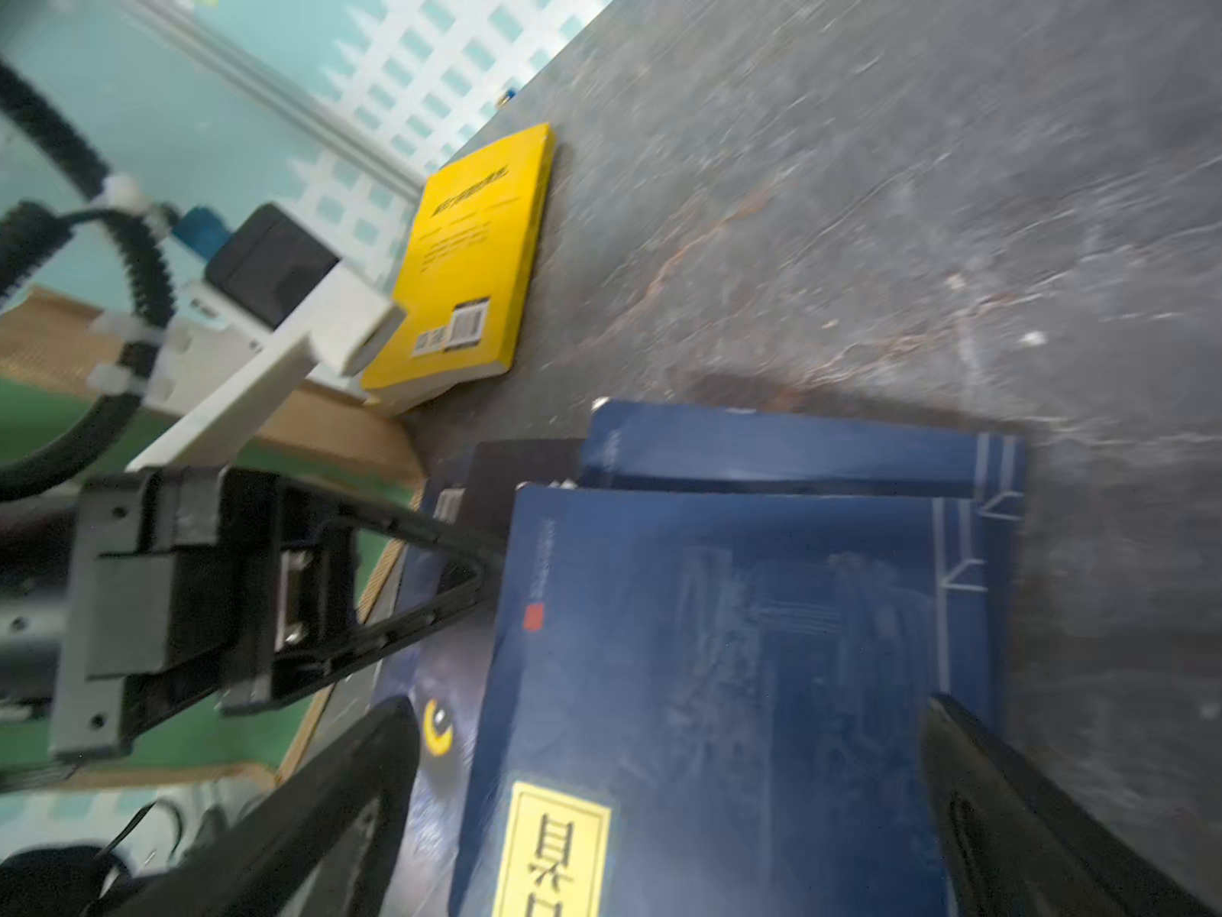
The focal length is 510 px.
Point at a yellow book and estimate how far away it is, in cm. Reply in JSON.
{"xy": [461, 288], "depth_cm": 38.4}
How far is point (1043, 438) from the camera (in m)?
0.131
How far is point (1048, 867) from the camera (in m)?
0.061
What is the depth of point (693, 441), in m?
0.162
